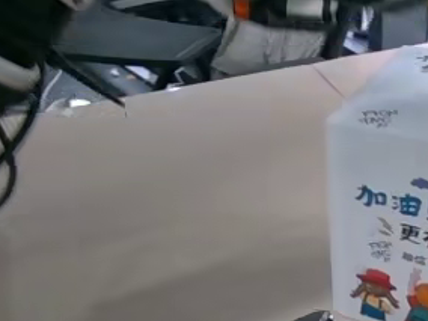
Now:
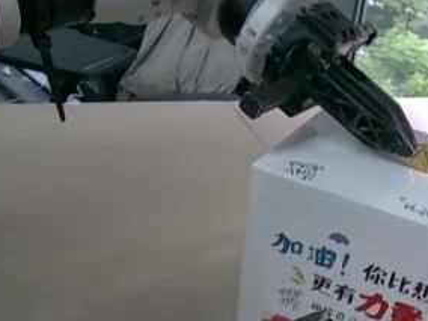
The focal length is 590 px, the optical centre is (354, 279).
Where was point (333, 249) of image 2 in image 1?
[417, 195]
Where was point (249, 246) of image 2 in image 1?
[334, 202]
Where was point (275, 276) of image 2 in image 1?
[363, 230]
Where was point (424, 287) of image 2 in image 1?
out of view
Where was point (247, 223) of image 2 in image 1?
[329, 180]
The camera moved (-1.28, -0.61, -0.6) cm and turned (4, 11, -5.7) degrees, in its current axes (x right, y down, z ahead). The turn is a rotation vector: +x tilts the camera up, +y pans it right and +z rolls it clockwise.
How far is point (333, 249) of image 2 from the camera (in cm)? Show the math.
Same point in image 1: (417, 195)
Lens distortion: small
Corrected for the turn = (417, 195) rotated by (-4, -11, 5.7) degrees = (309, 238)
Parallax in x = 309 - 333 = -24 px
Pixels from centre = 309 - 354 = -45 px
Depth = (focal length × move right - pixels from centre × move ahead) / parallax = (590 × (-1.28) - (-45) × (-0.6)) / (-24) = (-755.2 - 27) / (-24) = -782.2 / (-24) = 32.6 cm
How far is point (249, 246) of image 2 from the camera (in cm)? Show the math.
Same point in image 1: (334, 202)
Lens distortion: small
Corrected for the turn = (334, 202) rotated by (-4, -11, 5.7) degrees = (225, 235)
Parallax in x = 225 - 249 = -24 px
Pixels from centre = 225 - 354 = -129 px
Depth = (focal length × move right - pixels from centre × move ahead) / parallax = (590 × (-1.28) - (-129) × (-0.6)) / (-24) = (-755.2 - 77.4) / (-24) = -832.6 / (-24) = 34.7 cm
